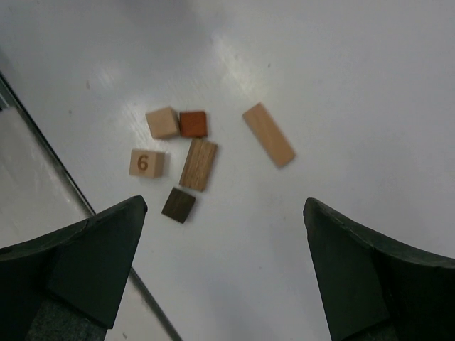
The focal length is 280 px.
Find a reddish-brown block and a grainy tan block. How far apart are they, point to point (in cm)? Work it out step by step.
Reddish-brown block: pixel (193, 121), depth ≈ 32.4 cm
Grainy tan block: pixel (258, 118), depth ≈ 32.1 cm
Difference in the image plane ≈ 7.5 cm
Depth difference = 32.4 - 32.1 = 0.3 cm
Distance = √(difference in the image plane² + depth difference²) = √(7.5² + 0.3²) = 7.5 cm
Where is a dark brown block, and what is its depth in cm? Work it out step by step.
Position in the image: (178, 207)
Edges: (172, 218), (185, 192)
Size in pixels = √((185 - 172)² + (218 - 192)²) = 29 px
Real size ≈ 3.5 cm
Depth = focal length · real size / size in pixels = 280 · 3.5 / 29 = 33.8 cm
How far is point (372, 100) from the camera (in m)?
0.327
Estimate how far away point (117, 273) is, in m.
0.117
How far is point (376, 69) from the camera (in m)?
0.325
